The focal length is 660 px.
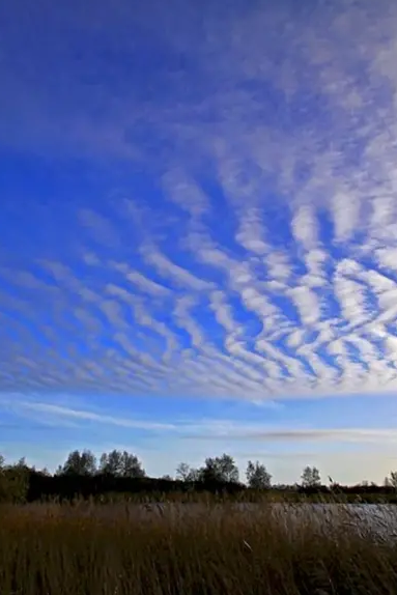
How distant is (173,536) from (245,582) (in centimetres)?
254

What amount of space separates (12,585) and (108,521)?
229cm

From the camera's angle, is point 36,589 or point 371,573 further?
point 36,589

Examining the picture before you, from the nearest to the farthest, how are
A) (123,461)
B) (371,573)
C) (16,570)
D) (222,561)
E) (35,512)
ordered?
(371,573)
(222,561)
(16,570)
(35,512)
(123,461)

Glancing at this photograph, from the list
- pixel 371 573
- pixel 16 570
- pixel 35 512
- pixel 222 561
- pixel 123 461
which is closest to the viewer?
pixel 371 573

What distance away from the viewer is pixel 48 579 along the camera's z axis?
848cm

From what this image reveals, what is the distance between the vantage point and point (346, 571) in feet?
23.2

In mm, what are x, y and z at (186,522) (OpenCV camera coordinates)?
(-181, 3292, 9685)

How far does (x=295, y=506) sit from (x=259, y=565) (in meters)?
1.67

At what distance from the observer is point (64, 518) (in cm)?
1163

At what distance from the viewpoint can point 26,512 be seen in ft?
42.8

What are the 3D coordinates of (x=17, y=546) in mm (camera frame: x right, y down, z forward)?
(-2856, 3930, 10455)

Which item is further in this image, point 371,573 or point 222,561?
point 222,561

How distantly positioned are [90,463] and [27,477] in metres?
23.5

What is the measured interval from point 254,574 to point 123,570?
1.72 m

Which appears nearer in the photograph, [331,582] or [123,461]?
[331,582]

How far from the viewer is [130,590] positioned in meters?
7.53

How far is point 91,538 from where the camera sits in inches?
406

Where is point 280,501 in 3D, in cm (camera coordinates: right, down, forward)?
(121, 302, 984)

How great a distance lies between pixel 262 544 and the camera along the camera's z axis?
8273mm

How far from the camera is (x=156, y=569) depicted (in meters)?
8.34

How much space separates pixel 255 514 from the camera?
932 cm

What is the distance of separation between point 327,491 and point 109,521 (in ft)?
13.1
